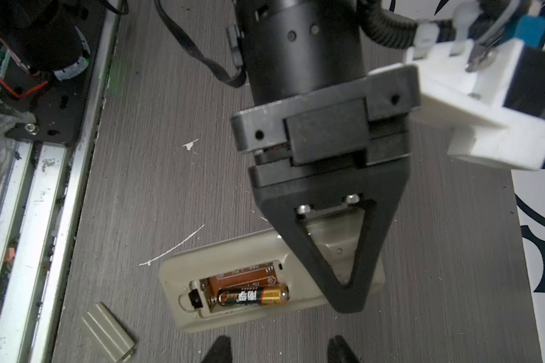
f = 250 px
Operator: wondering how long the beige cover seen at <107, 337> is
Robot: About 6.0 centimeters
Operator: How much distance lies between the beige cover seen at <107, 337> and the remote control seen at <235, 252>, point to point?
Robot: About 20.6 centimeters
Operator: Which one's further back, the beige cover seen at <107, 337> or the remote control seen at <235, 252>?
Robot: The beige cover
